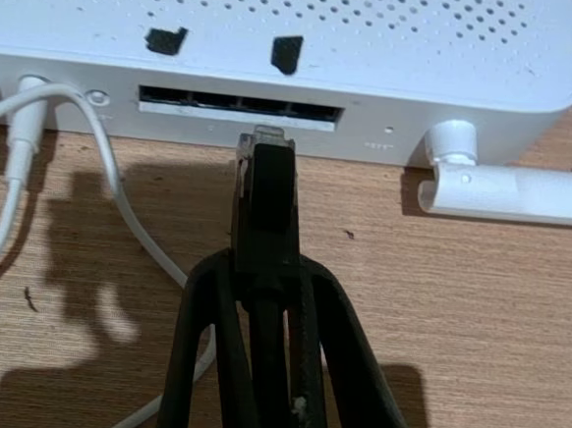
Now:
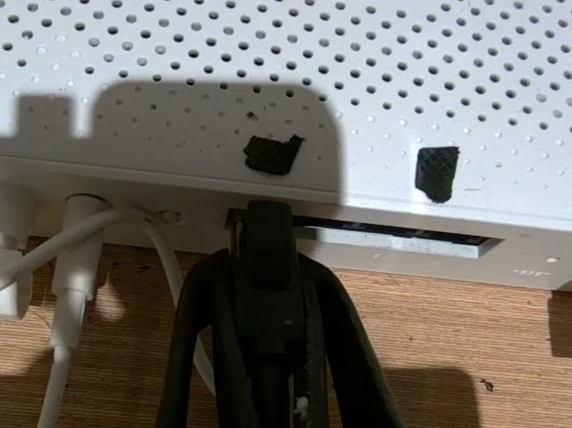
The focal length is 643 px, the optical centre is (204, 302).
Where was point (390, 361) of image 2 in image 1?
hidden
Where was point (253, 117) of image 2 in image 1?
[151, 15]
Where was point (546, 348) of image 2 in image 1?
[398, 209]
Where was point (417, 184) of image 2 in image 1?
[272, 61]
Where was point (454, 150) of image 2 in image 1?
[300, 39]
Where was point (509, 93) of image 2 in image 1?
[345, 1]
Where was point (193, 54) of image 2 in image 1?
out of view
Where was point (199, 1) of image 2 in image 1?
out of view
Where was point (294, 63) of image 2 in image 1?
out of view
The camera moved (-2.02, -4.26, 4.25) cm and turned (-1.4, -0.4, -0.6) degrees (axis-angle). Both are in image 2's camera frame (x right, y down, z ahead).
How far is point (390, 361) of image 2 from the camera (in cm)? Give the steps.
In image 1: hidden, so can't triangulate
Depth by eye ~ 14.2 cm
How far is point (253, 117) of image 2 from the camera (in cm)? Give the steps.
In image 1: (151, 15)
Lens distortion: small
Without the rotation = (151, 15) rotated by (1.4, 0.4, 0.6) degrees = (158, -4)
Disparity in y = -4 - 117 = -121 px
Pixels from centre = -4 - 302 = -306 px
Depth = (focal length * move down - pixels from centre * move ahead) / disparity = (643 * (-4.26) - (-306) * 4.25) / (-121) = (-2739.18 - (-1300.5)) / (-121) = -1438.68 / (-121) = 11.9 cm
